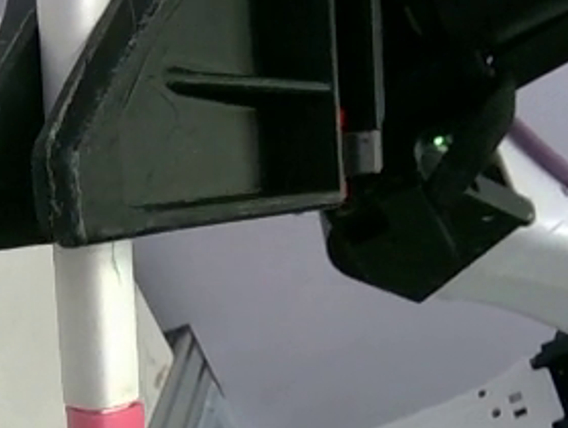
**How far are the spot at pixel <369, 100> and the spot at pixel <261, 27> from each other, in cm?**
Approx. 3.0 centimetres

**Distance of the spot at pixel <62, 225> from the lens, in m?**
Approx. 0.113 metres

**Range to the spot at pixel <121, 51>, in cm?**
Approx. 11.8 centimetres

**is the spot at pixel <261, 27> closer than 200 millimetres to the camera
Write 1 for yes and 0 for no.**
1

